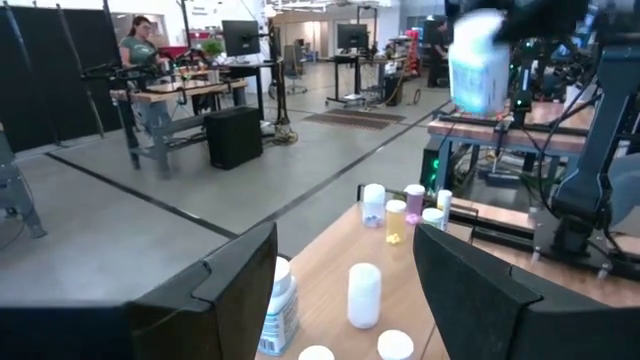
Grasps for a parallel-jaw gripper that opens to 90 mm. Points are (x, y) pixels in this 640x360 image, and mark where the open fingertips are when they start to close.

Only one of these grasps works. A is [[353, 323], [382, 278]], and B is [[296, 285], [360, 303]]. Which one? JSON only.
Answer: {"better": "A", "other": "finger_hits_object"}

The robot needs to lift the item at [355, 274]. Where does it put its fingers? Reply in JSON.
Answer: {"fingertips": [[339, 294], [390, 298]]}

